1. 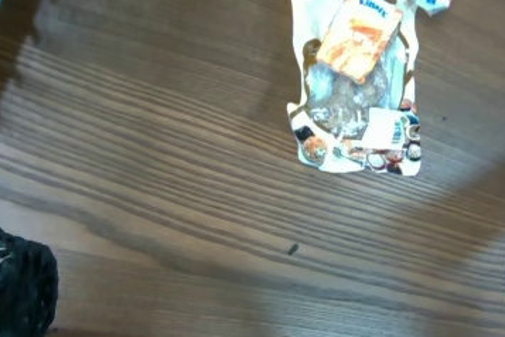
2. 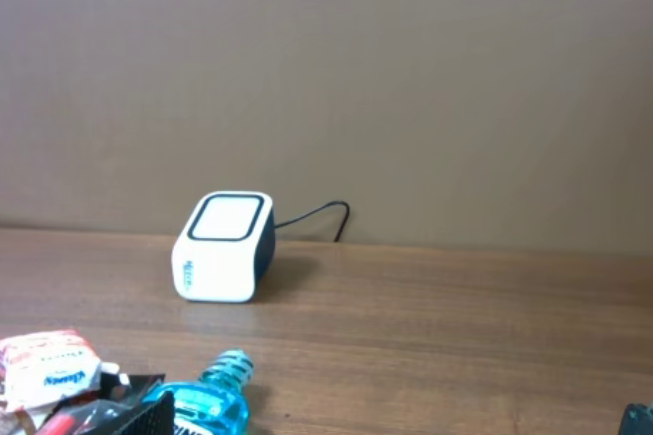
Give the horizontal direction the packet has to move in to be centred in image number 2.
right
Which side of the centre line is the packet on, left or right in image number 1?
right
